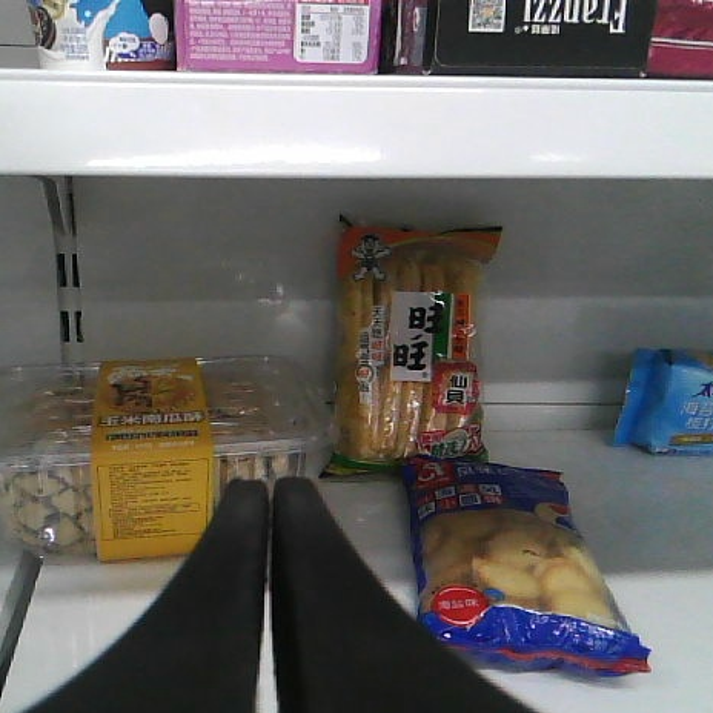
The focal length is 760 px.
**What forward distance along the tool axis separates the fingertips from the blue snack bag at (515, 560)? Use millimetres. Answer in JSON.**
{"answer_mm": 269}

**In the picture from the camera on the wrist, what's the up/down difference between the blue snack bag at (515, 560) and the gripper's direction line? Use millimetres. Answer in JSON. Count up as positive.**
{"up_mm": -207}

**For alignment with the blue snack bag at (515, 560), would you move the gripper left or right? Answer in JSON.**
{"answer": "right"}

